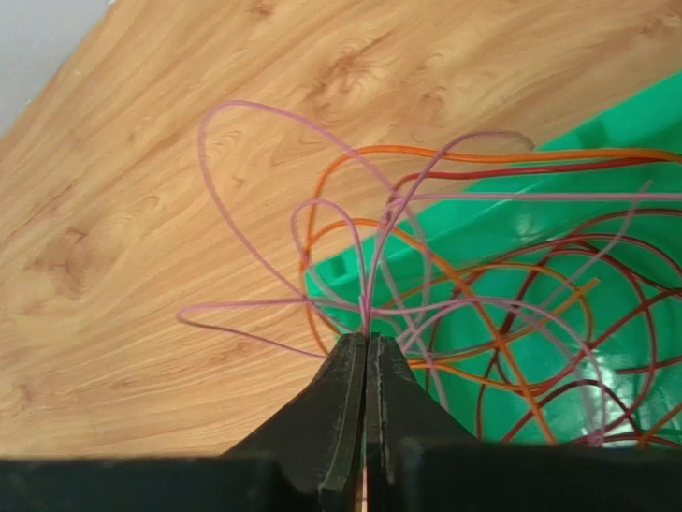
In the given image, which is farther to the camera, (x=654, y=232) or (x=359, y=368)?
(x=654, y=232)

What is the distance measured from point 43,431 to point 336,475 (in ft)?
1.904

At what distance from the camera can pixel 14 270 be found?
58.4 centimetres

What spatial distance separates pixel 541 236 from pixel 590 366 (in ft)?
0.169

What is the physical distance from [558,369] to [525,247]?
48 millimetres

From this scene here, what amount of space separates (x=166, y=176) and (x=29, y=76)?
0.632 feet

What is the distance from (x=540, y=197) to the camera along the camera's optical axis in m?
0.160

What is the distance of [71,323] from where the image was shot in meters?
0.507

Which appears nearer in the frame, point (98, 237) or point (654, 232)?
point (654, 232)

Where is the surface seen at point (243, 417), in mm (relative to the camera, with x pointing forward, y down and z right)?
(360, 97, -58)

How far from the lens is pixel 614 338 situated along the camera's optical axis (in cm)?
21.2

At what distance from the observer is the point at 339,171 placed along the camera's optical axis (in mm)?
302

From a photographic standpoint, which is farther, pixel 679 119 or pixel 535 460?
pixel 679 119

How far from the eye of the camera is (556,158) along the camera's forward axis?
0.482ft

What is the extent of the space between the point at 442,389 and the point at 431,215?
10.8 centimetres

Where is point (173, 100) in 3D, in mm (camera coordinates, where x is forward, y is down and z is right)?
(394, -99, -107)

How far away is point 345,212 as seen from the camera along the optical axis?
29.6 centimetres

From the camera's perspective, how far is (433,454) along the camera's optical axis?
0.111 ft

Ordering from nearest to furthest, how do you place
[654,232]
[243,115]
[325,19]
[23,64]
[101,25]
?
[654,232]
[325,19]
[243,115]
[101,25]
[23,64]

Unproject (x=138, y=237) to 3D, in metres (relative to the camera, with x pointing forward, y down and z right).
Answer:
(0.430, -0.013, -0.141)

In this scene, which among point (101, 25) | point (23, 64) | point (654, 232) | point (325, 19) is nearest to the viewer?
point (654, 232)

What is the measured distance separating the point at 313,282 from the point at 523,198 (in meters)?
0.078

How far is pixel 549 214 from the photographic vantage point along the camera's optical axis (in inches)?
7.58
